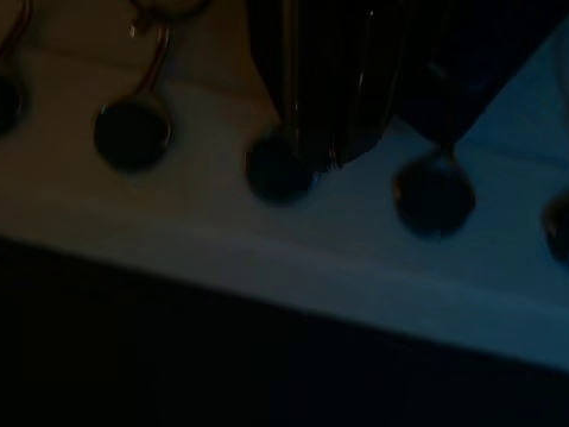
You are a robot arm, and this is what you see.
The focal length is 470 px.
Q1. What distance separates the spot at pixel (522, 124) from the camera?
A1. 129 millimetres.

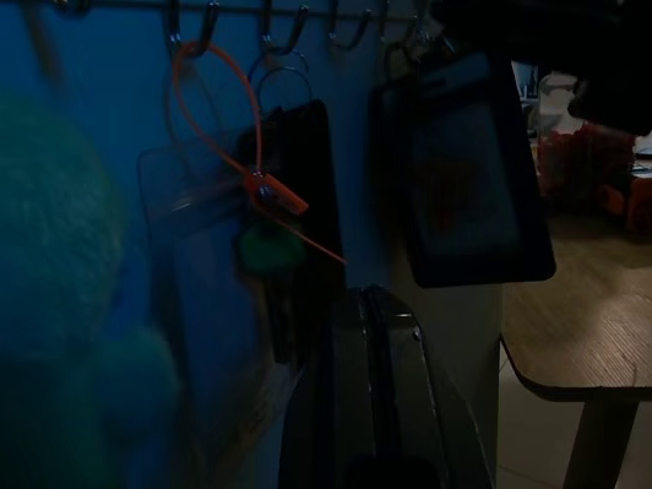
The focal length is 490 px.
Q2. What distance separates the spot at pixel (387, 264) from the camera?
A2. 275 millimetres.

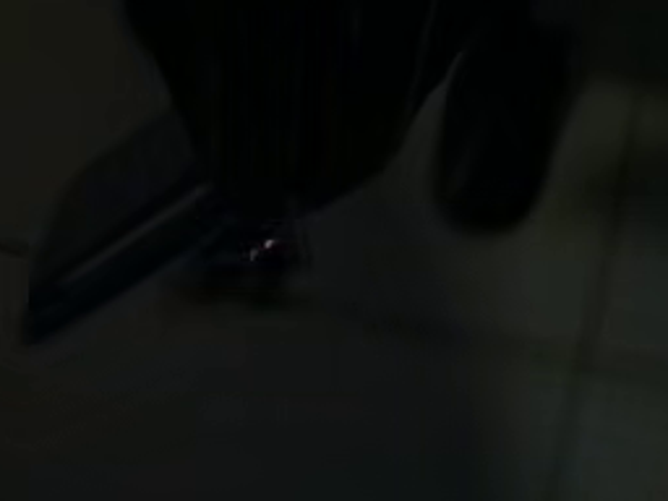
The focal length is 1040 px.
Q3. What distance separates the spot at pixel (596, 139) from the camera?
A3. 715 millimetres.

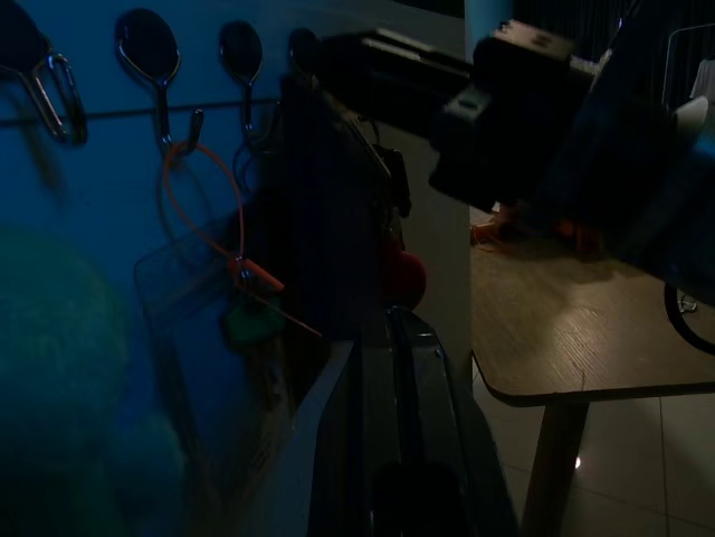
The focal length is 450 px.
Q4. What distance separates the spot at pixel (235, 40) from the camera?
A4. 162 millimetres.

